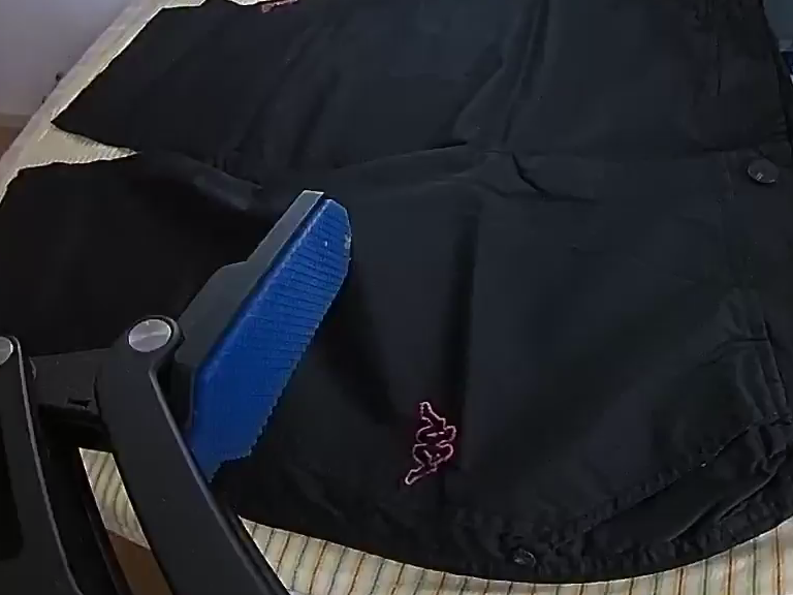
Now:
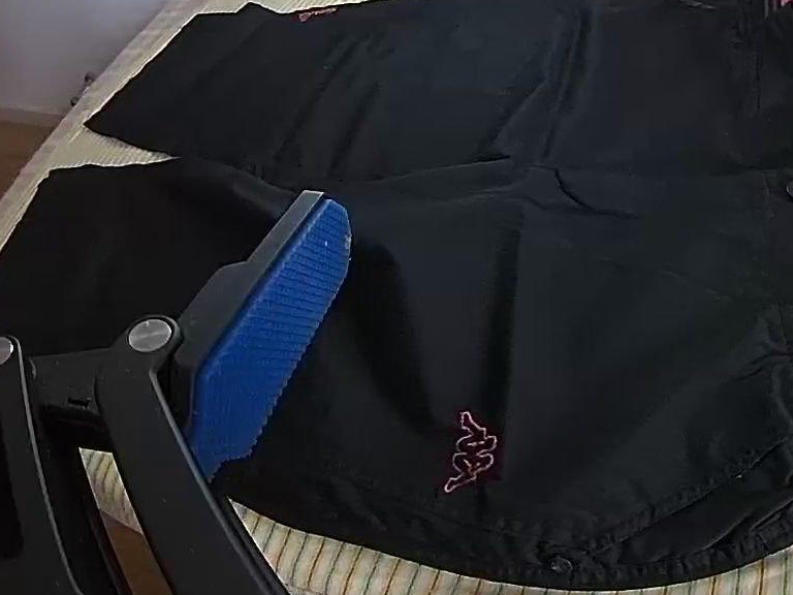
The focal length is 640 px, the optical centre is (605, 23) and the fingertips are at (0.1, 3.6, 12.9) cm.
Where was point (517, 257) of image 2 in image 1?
[476, 244]
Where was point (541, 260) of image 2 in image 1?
[501, 247]
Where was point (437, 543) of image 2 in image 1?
[398, 536]
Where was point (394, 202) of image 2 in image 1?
[355, 191]
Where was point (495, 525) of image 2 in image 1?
[456, 517]
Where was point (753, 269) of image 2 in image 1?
[715, 252]
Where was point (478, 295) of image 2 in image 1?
[436, 283]
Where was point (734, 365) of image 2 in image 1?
[697, 351]
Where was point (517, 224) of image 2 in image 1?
[476, 210]
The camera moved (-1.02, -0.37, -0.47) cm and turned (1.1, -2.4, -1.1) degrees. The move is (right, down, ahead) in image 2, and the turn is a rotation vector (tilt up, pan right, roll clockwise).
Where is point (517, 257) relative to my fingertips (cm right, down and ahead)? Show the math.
In image 1: (476, 244)
Lens distortion: too large to triangulate
Depth ≈ 31.3 cm
Right of the camera ≈ -4.5 cm
Down from the camera ≈ 12.1 cm
From the fingertips = (right, down, depth) − fingertips = (-4.5, 12.1, 31.3) − (0.1, 3.6, 12.9) = (-4.6, 8.5, 18.4) cm
Would closing now pinch that exact spot? no
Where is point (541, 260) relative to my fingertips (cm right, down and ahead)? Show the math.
In image 1: (501, 247)
Lens distortion: too large to triangulate
Depth ≈ 31.3 cm
Right of the camera ≈ -3.3 cm
Down from the camera ≈ 12.2 cm
From the fingertips = (right, down, depth) − fingertips = (-3.3, 12.2, 31.3) − (0.1, 3.6, 12.9) = (-3.4, 8.6, 18.4) cm
Would closing now pinch that exact spot? no
